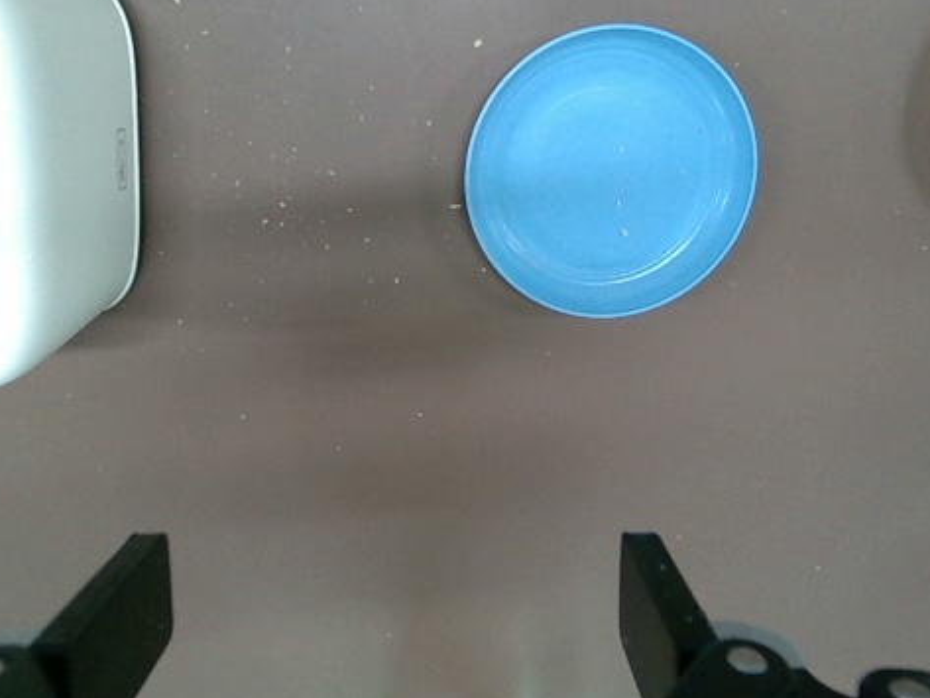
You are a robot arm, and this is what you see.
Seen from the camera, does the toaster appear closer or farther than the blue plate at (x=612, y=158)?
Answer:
closer
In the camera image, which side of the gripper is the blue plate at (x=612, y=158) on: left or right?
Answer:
right
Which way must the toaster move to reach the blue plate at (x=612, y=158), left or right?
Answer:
right
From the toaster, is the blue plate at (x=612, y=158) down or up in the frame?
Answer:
down
